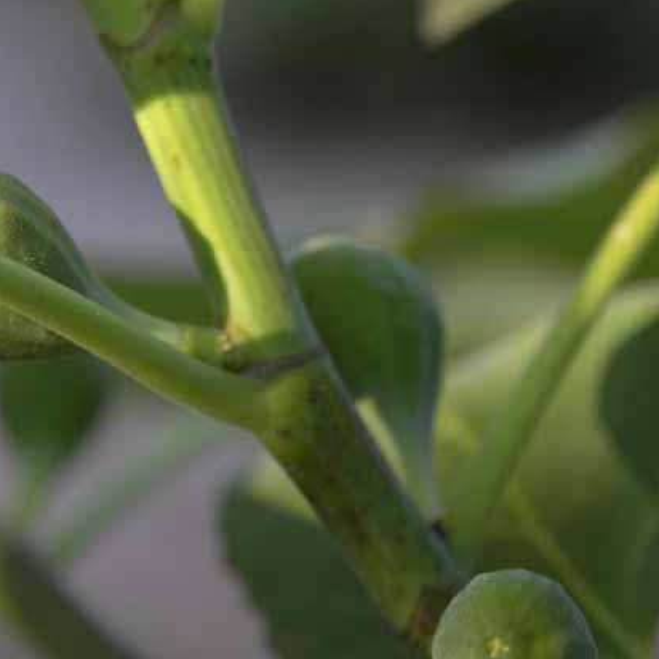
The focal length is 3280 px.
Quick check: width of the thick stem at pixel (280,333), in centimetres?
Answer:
That'd be about 1.1 centimetres.
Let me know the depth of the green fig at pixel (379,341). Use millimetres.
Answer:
About 463 millimetres.
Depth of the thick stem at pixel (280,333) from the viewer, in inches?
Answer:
The thick stem at pixel (280,333) sits about 17.1 inches away.
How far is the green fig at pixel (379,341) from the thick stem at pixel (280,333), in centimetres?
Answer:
It comes to 3.2 centimetres.
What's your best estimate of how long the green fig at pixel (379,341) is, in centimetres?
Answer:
4.1 centimetres or so.
